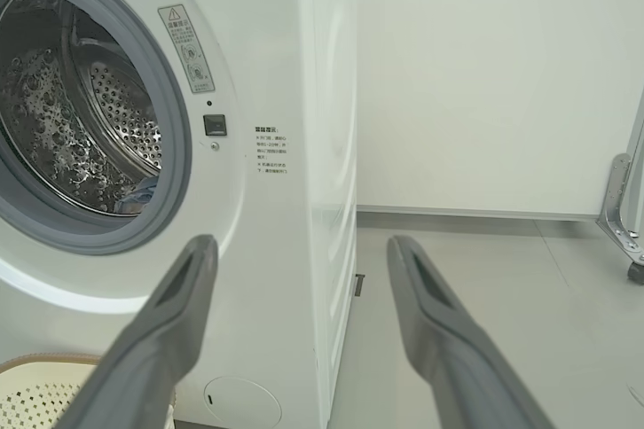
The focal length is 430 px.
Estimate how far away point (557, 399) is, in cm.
68.5
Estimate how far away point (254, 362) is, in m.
0.562
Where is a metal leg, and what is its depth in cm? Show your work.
Position in the image: (642, 269)
Opposite edges: (610, 173), (635, 281)
Span in pixels = sqrt((635 - 610)**2 + (281 - 173)**2) = 111 px
Physical span ~ 25.2 cm
Depth = focal length * physical span / span in pixels = 430 * 25.2 / 111 = 97.6 cm
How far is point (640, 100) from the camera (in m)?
0.900
